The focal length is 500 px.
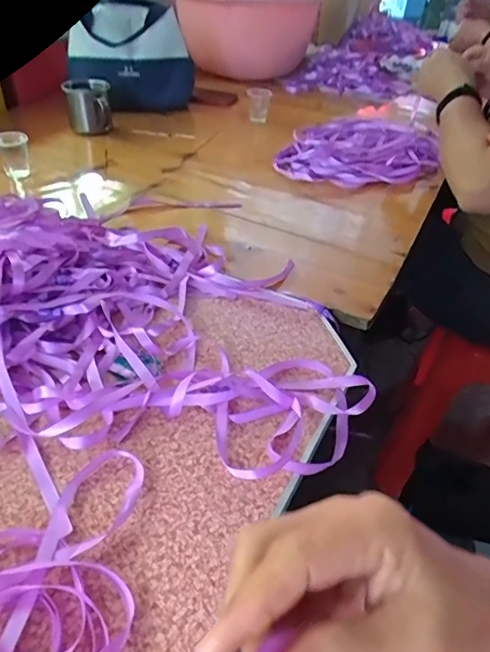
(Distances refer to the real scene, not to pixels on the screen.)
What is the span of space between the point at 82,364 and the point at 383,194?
0.58m

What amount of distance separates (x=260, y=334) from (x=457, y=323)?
533mm

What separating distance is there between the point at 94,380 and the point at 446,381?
785 mm

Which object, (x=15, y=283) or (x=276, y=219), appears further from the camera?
(x=276, y=219)

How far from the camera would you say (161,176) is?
2.596 ft

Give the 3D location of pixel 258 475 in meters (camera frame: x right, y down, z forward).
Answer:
(0.010, 0.115, 0.381)

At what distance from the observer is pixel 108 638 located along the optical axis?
29.1cm

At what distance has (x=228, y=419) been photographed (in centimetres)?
41.6

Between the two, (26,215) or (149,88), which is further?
(149,88)

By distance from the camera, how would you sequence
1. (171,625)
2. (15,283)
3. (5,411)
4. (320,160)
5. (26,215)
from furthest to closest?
(320,160) > (26,215) > (15,283) > (5,411) > (171,625)

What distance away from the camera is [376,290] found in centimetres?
58.1

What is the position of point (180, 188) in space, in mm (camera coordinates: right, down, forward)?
(-98, -209, 757)

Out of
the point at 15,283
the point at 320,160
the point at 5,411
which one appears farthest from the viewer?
the point at 320,160

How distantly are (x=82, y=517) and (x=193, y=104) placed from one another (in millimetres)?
995

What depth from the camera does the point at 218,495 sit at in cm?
37.0

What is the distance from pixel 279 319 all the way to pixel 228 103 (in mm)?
770

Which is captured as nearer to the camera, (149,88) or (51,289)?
(51,289)

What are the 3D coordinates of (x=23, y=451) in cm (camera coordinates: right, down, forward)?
(-17.2, 9.8, 38.7)

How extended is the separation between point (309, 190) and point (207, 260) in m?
0.26

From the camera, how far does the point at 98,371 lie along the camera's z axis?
441 millimetres

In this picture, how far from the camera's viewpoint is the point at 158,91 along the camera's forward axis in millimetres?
1017

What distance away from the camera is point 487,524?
680mm

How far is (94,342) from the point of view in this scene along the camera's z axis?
0.48 meters
